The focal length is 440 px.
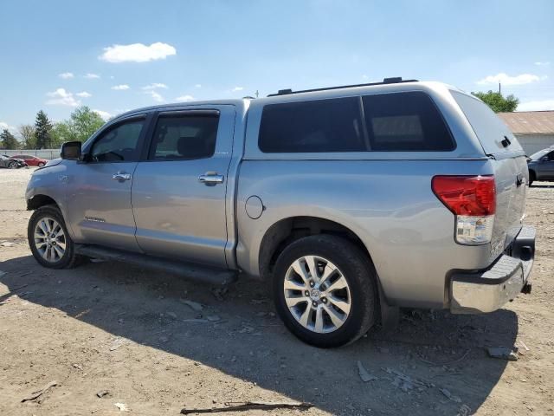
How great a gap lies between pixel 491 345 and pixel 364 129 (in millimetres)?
1978

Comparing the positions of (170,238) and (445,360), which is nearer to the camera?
(445,360)

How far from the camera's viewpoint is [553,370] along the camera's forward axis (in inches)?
123

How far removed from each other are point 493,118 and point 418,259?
1624 mm

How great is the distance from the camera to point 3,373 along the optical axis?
315 cm

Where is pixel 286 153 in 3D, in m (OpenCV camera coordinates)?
(0.08, -0.44, 3.57)

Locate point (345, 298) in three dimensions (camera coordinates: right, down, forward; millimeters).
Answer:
(513, 674, 3293)

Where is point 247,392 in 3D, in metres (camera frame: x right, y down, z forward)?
(-0.20, 1.21, 2.90)

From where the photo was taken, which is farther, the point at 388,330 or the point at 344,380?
the point at 388,330

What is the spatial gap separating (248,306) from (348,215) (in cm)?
173

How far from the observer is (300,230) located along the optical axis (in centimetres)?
376

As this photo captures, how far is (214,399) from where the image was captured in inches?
111

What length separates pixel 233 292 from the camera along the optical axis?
476 centimetres

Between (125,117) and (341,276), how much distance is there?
3064 mm

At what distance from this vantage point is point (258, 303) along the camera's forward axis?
14.6 feet

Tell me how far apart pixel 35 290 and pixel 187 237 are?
206 centimetres

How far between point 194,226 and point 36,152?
7107 cm

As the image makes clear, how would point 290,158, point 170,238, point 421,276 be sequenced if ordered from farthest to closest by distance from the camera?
point 170,238, point 290,158, point 421,276

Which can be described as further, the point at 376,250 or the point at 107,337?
the point at 107,337

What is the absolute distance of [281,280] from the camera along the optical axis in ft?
11.6

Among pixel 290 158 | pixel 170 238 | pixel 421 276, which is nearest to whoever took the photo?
pixel 421 276

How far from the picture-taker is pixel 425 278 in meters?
2.95

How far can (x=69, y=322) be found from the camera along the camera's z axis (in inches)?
158
